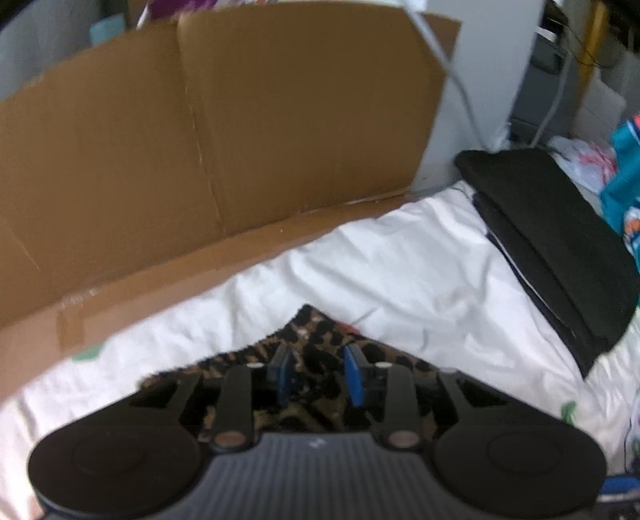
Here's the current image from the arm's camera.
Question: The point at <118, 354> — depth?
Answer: It's 20.0 cm away.

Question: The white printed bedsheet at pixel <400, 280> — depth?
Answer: It's 24.1 cm away.

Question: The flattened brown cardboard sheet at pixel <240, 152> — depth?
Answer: It's 22.2 cm away.

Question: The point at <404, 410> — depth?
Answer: It's 6.9 cm away.

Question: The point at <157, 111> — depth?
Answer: It's 16.3 cm away.

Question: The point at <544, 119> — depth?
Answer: It's 48.7 cm away.

